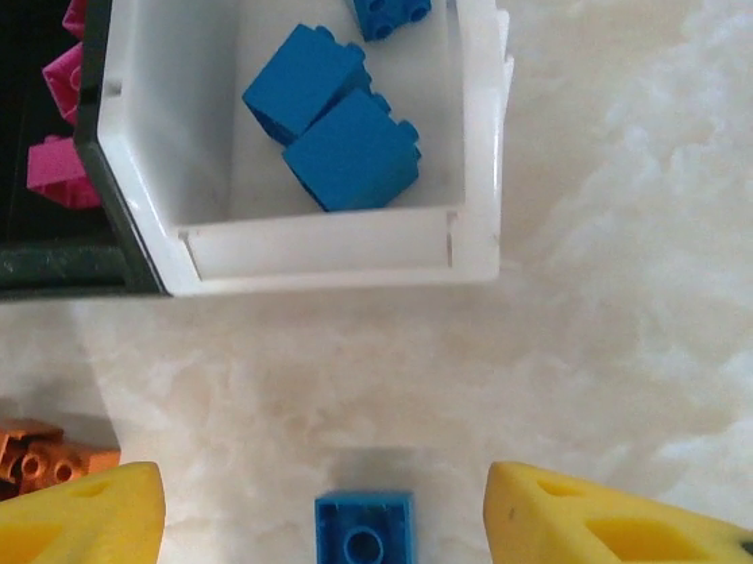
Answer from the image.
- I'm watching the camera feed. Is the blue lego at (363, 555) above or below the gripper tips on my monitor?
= below
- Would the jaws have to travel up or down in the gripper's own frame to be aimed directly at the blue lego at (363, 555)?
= down
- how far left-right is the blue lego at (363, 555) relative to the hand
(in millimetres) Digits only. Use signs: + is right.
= +14
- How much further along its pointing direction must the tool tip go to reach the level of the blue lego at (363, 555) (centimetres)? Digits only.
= 5.1
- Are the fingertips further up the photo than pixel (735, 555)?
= yes
